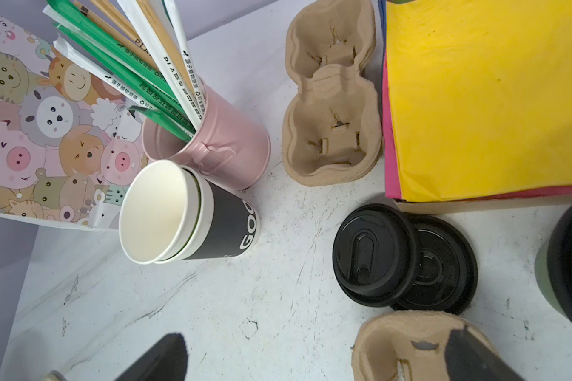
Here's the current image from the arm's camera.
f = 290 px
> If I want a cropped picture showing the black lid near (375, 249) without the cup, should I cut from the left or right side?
Left.
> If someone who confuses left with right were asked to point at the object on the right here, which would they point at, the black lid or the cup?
The cup.
